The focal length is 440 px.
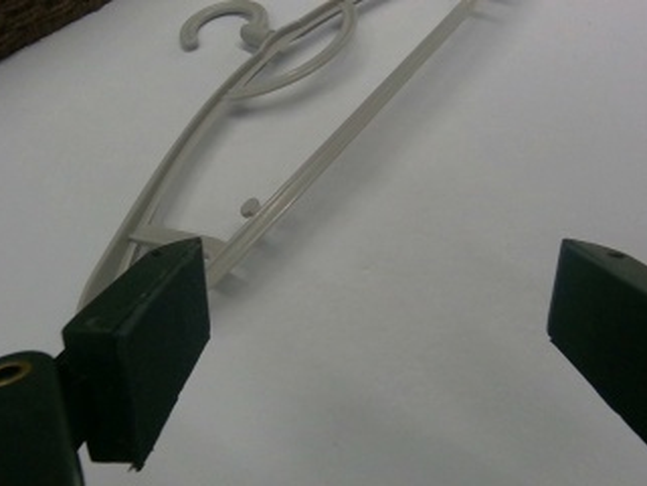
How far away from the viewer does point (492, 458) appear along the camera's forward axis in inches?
6.27

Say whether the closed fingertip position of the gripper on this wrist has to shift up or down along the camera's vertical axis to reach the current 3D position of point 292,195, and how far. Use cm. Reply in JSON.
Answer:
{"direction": "up", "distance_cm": 3.2}

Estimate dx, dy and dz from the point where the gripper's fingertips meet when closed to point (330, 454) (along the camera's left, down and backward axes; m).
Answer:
(0.010, 0.073, -0.053)

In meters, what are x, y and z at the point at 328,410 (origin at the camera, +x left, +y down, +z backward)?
(-0.002, 0.066, -0.174)

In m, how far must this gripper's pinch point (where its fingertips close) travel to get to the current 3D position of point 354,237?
0.105

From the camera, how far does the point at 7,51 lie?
32.1 cm

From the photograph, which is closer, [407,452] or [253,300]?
[407,452]

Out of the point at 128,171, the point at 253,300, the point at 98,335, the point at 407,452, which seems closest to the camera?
the point at 98,335

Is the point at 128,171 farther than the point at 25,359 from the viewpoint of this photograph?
Yes

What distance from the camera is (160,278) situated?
0.079 metres

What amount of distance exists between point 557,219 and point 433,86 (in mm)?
114

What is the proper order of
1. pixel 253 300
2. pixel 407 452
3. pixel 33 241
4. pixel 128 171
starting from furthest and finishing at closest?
pixel 128 171, pixel 33 241, pixel 253 300, pixel 407 452

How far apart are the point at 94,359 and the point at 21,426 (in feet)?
0.042

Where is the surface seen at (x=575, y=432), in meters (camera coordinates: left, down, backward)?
(-0.094, 0.071, -0.161)

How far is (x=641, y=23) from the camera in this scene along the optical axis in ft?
0.946

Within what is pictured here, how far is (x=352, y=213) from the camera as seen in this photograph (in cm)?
22.5

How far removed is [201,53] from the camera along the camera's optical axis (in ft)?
1.014

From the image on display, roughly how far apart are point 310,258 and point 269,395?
66 millimetres

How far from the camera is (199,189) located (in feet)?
0.795

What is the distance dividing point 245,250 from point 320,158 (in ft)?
0.229

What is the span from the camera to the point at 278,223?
0.226 m

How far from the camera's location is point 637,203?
213 mm

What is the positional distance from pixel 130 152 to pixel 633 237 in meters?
0.272

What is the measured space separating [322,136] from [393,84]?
6.2 cm

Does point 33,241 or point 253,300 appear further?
point 33,241

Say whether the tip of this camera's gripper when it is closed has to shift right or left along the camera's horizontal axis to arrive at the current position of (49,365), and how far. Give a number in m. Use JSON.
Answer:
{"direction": "left", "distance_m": 0.052}

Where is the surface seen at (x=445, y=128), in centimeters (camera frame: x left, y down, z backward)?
(-7.1, -6.6, -25.2)
